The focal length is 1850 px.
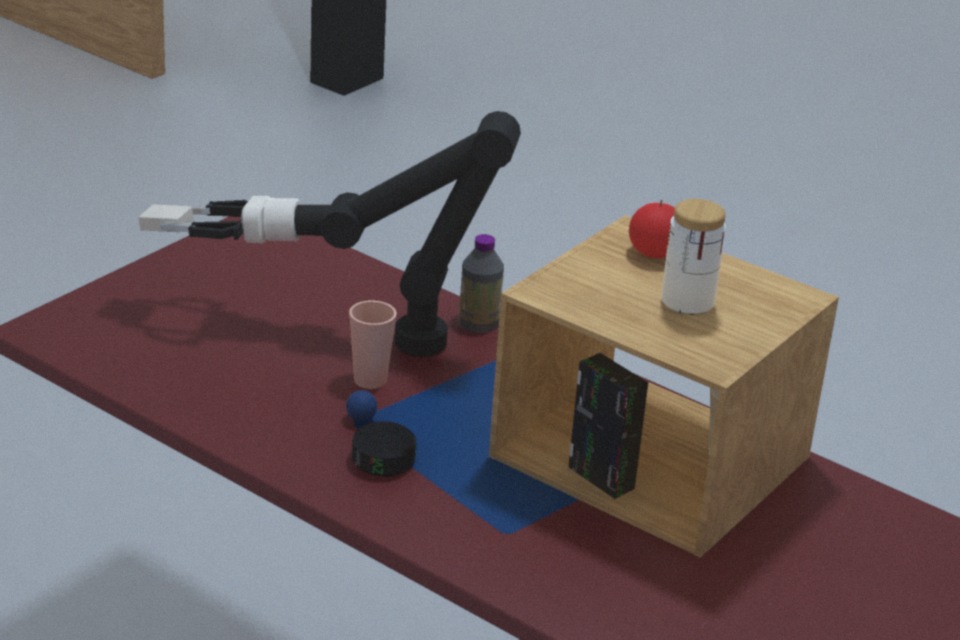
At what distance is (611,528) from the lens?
2.356 meters

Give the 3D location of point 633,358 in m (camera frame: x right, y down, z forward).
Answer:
(0.348, 0.087, 4.190)

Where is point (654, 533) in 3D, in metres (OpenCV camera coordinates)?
(0.221, 0.271, 2.347)

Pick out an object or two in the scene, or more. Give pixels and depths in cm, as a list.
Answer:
- ball (361,406): 250.0 cm
- cup (371,342): 255.2 cm

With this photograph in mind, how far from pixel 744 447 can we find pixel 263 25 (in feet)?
12.279

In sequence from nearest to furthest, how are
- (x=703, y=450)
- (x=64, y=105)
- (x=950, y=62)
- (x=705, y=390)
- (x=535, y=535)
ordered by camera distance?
(x=535, y=535), (x=703, y=450), (x=705, y=390), (x=64, y=105), (x=950, y=62)

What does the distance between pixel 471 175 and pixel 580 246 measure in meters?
0.189

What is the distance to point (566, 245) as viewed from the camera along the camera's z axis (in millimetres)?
4633

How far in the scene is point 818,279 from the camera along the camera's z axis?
456.2 cm

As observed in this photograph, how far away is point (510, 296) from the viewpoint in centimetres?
234.0

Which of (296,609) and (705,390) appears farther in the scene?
(705,390)

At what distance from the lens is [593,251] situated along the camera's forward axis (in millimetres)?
2456

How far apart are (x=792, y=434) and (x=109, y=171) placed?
2.815 metres

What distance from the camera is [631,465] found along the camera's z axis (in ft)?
7.827

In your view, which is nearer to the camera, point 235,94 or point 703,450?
point 703,450

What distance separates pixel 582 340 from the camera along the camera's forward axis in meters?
2.561

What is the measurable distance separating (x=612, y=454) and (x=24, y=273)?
2.354 m

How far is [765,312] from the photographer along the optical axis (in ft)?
7.694
